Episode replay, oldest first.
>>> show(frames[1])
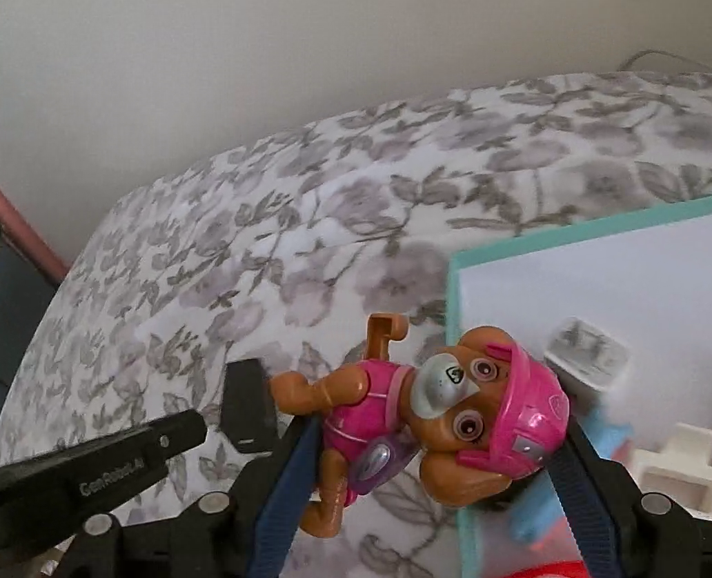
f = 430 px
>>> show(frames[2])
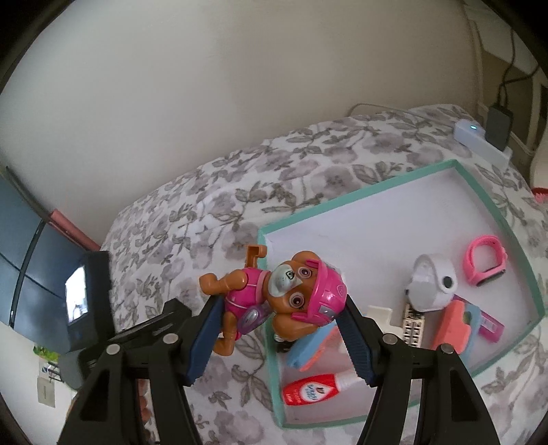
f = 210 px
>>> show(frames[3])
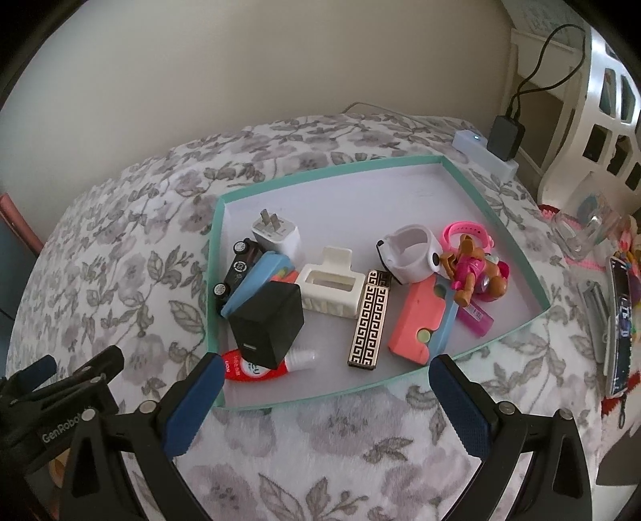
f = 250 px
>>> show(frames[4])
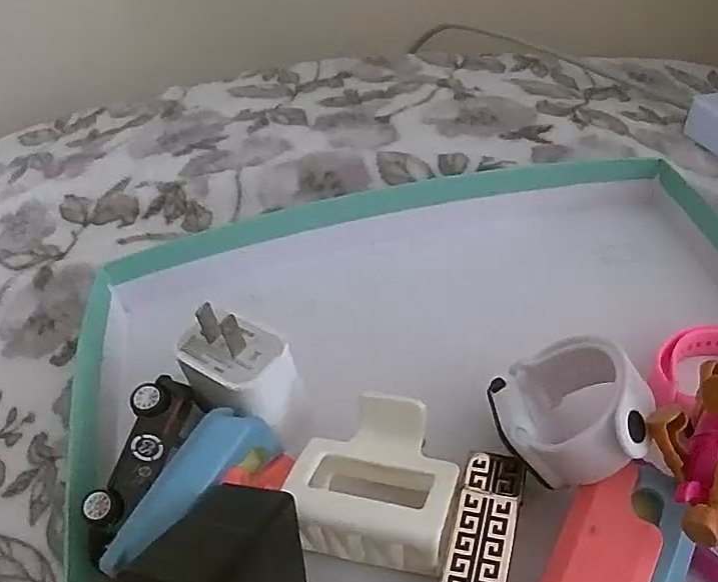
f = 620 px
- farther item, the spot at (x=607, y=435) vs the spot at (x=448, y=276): The spot at (x=448, y=276)
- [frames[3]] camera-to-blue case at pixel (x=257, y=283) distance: 180mm
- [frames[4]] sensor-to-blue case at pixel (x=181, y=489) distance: 172mm
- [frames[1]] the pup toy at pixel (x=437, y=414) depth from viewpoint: 94mm
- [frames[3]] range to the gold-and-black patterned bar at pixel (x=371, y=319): 182mm
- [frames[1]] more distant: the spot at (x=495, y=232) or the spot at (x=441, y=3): The spot at (x=441, y=3)
